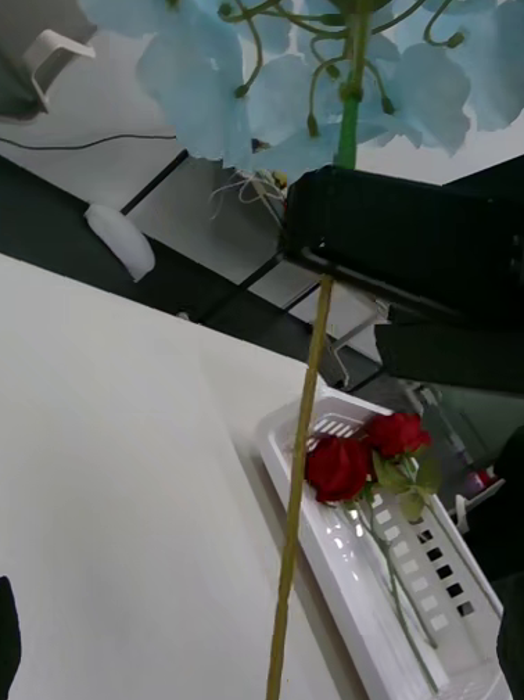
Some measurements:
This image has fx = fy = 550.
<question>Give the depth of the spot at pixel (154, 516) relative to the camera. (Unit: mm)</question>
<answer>469 mm</answer>
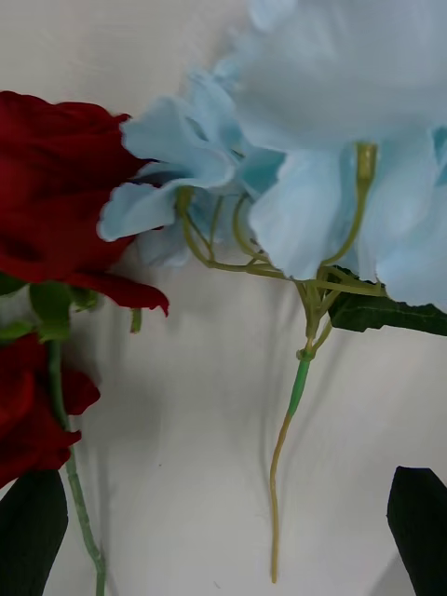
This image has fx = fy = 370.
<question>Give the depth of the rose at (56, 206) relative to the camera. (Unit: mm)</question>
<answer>108 mm</answer>
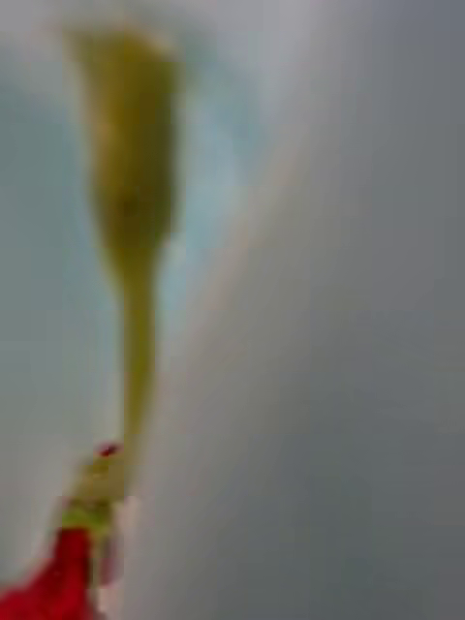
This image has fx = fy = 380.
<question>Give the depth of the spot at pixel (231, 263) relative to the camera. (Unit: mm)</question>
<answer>182 mm</answer>
